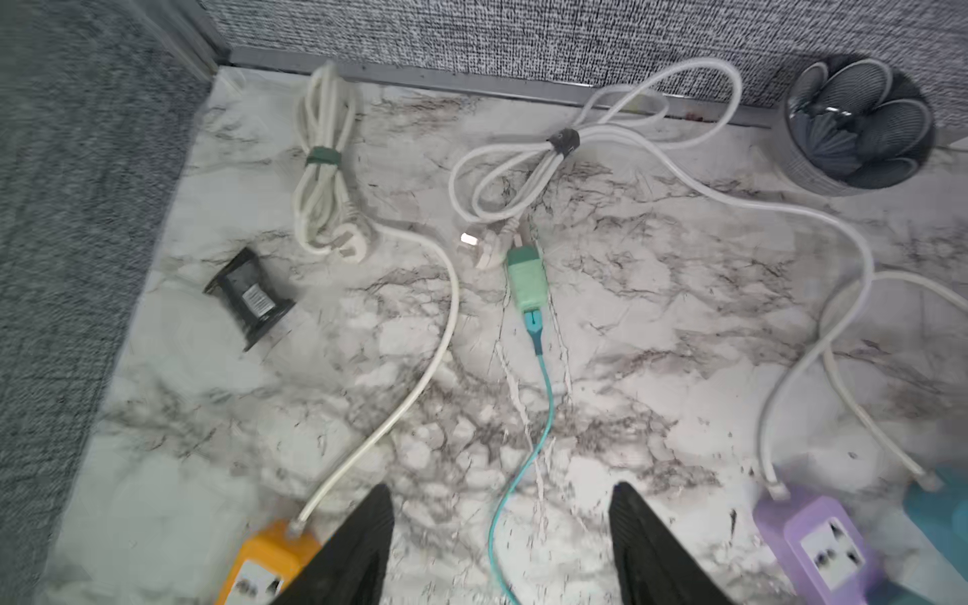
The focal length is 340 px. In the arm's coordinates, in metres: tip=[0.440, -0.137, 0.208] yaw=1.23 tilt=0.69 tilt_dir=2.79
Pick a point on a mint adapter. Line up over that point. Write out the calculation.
Mint adapter: pixel (526, 281)
Spot straight below the gripper: (493, 427)
Gap right in the picture ≈ 0.027 m
Gap up in the picture ≈ 0.110 m
Picture right, in the arm's axes = (cos(yaw), sin(yaw)) = (cos(1.23), sin(1.23)) = (0.334, 0.942)
Picture up, in the arm's axes = (-sin(yaw), cos(yaw)) = (-0.942, 0.334)
Move = gap right · picture right + gap up · picture up = 0.027 · (0.334, 0.942) + 0.110 · (-0.942, 0.334) = (-0.095, 0.062) m
Goal = tip + move = (0.440, -0.137) + (-0.095, 0.062) = (0.345, -0.075) m
Distance to move = √((-0.095)² + 0.062²) = 0.113 m
Already lined up (within 0.02 m)? 0.113 ≥ 0.02, so no
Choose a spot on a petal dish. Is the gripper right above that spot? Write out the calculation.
Petal dish: pixel (859, 122)
Spot straight below the gripper: (493, 427)
Gap right in the picture ≈ 0.313 m
Gap up in the picture ≈ 0.235 m
Picture right, in the arm's axes = (cos(yaw), sin(yaw)) = (cos(1.23), sin(1.23)) = (0.334, 0.942)
Picture up, in the arm's axes = (-sin(yaw), cos(yaw)) = (-0.942, 0.334)
Move = gap right · picture right + gap up · picture up = 0.313 · (0.334, 0.942) + 0.235 · (-0.942, 0.334) = (-0.117, 0.373) m
Goal = tip + move = (0.440, -0.137) + (-0.117, 0.373) = (0.323, 0.236) m
Distance to move = √((-0.117)² + 0.373²) = 0.391 m
Lined up (within 0.02 m)? 0.391 ≥ 0.02, so no
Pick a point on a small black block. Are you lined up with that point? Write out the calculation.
Small black block: pixel (248, 295)
Spot straight below the gripper: (493, 427)
Gap right in the picture ≈ -0.210 m
Gap up in the picture ≈ 0.104 m
Picture right, in the arm's axes = (cos(yaw), sin(yaw)) = (cos(1.23), sin(1.23)) = (0.334, 0.942)
Picture up, in the arm's axes = (-sin(yaw), cos(yaw)) = (-0.942, 0.334)
Move = gap right · picture right + gap up · picture up = -0.210 · (0.334, 0.942) + 0.104 · (-0.942, 0.334) = (-0.168, -0.163) m
Goal = tip + move = (0.440, -0.137) + (-0.168, -0.163) = (0.272, -0.300) m
Distance to move = √((-0.168)² + (-0.163)²) = 0.234 m
Lined up (within 0.02 m)? 0.234 ≥ 0.02, so no
